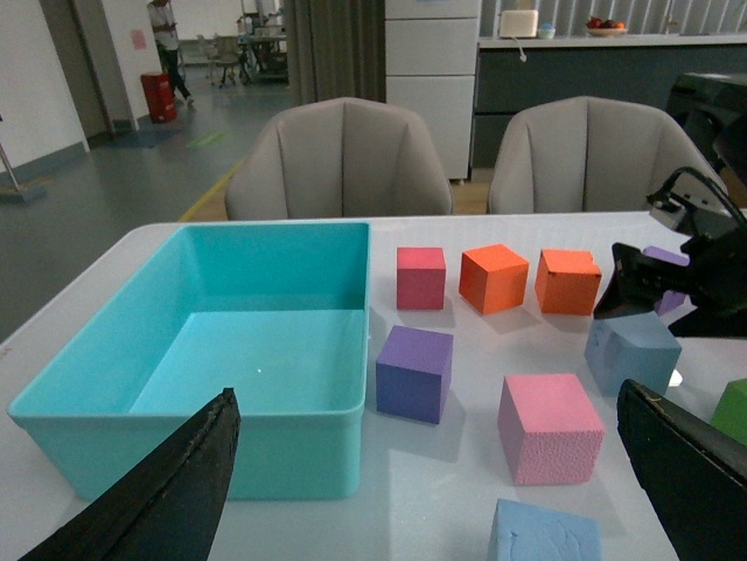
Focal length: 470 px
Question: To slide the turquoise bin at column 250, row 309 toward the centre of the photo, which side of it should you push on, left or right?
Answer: left

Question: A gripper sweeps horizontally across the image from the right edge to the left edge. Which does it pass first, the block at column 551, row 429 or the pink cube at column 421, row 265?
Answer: the block

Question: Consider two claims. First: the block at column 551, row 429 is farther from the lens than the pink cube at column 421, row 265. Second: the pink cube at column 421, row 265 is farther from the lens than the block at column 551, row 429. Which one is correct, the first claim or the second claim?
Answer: the second claim

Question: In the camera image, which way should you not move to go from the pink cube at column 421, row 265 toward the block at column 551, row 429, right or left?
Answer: left

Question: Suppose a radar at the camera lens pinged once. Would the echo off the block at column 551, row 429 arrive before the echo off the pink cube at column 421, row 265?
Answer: yes

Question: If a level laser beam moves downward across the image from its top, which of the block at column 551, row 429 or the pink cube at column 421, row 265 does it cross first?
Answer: the pink cube

